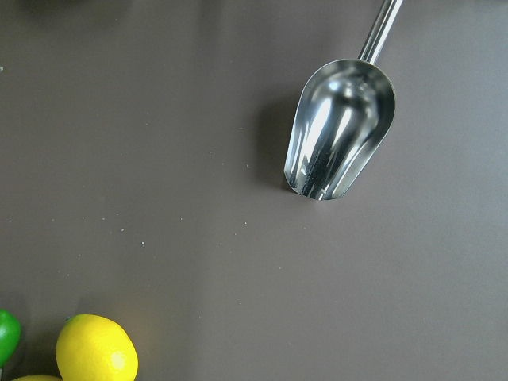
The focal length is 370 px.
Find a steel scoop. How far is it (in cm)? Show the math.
Position in the image: (337, 131)
Edges: (305, 85), (395, 109)
Apparent span = sqrt((395 - 305)**2 + (109 - 85)**2) = 93 px
Real span ~ 9.4 cm
Distance = focal length * real span / apparent span = 370 * 9.4 / 93 = 37.4 cm
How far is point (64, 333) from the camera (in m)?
0.346
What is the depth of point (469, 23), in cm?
42.9
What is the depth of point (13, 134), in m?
0.409
